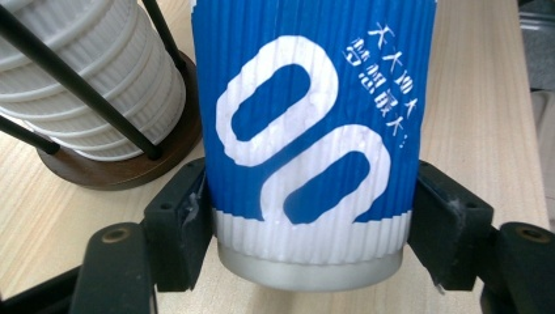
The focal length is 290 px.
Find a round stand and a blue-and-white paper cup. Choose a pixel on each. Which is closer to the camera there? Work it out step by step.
Round stand: at (110, 175), depth: about 16.0 cm
Blue-and-white paper cup: at (313, 66), depth: about 5.5 cm
Compare the depths: 5.5 < 16.0
Closer: blue-and-white paper cup
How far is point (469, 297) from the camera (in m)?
0.136
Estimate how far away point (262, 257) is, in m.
0.068
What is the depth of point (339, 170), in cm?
6.2
